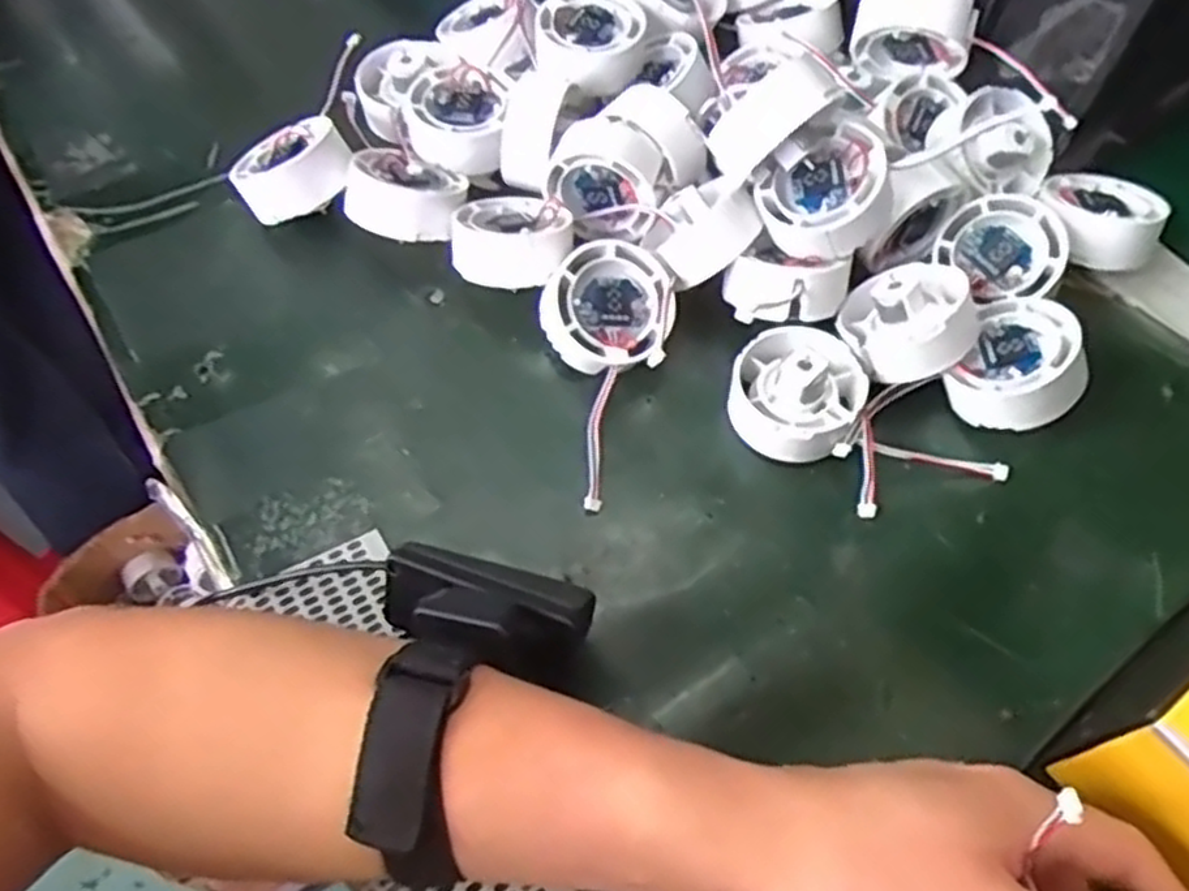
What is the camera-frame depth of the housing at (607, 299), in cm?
39.0
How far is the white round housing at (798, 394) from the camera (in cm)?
38.0
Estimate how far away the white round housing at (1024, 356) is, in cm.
38.0
